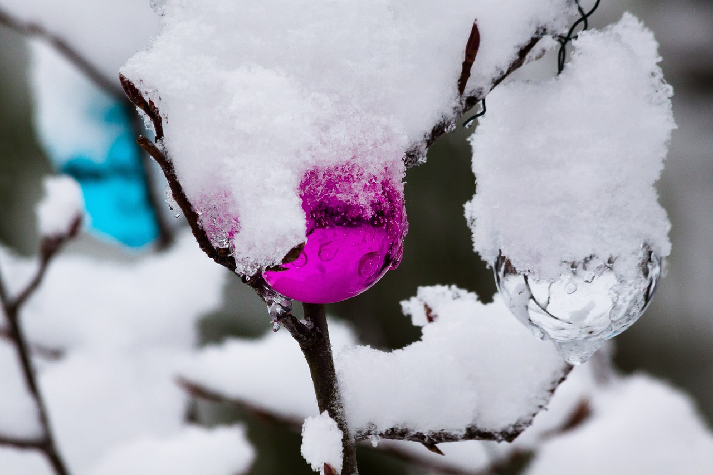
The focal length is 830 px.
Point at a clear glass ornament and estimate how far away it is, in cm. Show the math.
Pixel: (579, 302)
Opposite edges: (509, 307), (653, 293)
Apparent span = √((653 − 509)² + (307 − 293)²) = 145 px
True span ≈ 4.7 cm
Distance = focal length × true span / apparent span = 830 × 4.7 / 145 = 26.9 cm
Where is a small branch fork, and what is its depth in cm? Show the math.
Pixel: (298, 329)
Opposite edges: (119, 78), (356, 471)
Apparent span = √((356 − 119)² + (471 − 78)²) = 459 px
True span ≈ 13.2 cm
Distance = focal length × true span / apparent span = 830 × 13.2 / 459 = 23.9 cm
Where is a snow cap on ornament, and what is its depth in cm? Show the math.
Pixel: (577, 190)
Opposite edges: (560, 350), (600, 30)
Apparent span = √((600 − 560)² + (350 − 30)²) = 322 px
True span ≈ 10.2 cm
Distance = focal length × true span / apparent span = 830 × 10.2 / 322 = 26.3 cm
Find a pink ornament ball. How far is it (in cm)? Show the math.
Pixel: (343, 235)
Opposite edges: (302, 301), (385, 171)
Apparent span = √((385 − 302)² + (301 − 171)²) = 154 px
True span ≈ 4.3 cm
Distance = focal length × true span / apparent span = 830 × 4.3 / 154 = 23.2 cm
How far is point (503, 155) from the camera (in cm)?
26.9
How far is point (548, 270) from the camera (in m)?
0.265
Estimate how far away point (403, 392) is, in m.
0.273
